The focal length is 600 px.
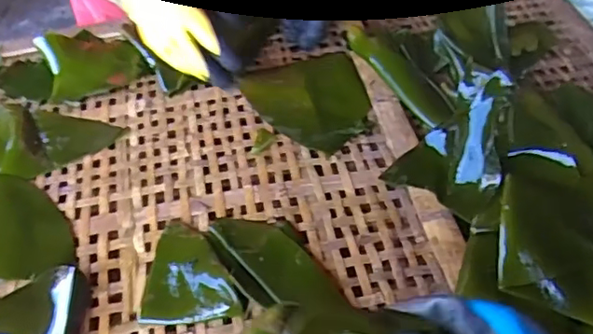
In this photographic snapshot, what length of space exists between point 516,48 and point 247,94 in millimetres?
355

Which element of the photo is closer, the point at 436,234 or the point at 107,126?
the point at 436,234

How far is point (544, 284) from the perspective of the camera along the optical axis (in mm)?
532

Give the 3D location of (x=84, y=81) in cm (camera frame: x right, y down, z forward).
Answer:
(-28.6, -11.5, 81.2)

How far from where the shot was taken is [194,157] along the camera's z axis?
2.296 ft

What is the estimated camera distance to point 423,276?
595 millimetres

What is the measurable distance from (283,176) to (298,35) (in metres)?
0.24

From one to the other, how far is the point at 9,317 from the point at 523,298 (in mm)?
478

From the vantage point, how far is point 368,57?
780mm

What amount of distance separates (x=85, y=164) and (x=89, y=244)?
12.0 cm

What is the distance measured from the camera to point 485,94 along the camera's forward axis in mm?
667

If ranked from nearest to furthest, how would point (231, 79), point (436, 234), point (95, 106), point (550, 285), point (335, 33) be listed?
point (550, 285) → point (436, 234) → point (231, 79) → point (95, 106) → point (335, 33)

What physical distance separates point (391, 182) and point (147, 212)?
269 millimetres

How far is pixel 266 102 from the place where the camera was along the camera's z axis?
2.480 ft

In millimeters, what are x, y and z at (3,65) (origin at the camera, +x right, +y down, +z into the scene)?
(-428, -148, 877)

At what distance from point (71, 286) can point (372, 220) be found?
0.31 m

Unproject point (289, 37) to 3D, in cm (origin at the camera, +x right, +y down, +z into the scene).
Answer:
(-1.0, -17.8, 83.0)

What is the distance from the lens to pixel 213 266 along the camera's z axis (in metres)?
0.58

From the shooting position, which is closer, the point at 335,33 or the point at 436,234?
the point at 436,234

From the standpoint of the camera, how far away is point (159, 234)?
0.63m

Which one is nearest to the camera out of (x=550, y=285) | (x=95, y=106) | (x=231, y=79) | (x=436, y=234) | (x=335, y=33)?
(x=550, y=285)

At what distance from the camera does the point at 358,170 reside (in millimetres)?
683
